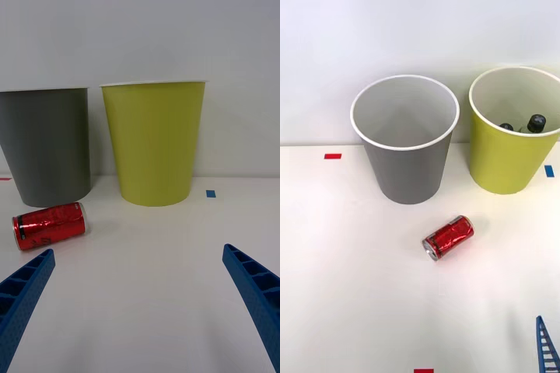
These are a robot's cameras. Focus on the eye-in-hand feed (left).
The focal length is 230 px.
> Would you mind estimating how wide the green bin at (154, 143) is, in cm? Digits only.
16.5
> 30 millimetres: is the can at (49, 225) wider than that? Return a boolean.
True
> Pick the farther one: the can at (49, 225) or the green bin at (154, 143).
green bin
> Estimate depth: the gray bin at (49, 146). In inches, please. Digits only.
16.7
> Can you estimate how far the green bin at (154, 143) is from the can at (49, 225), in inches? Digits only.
8.6
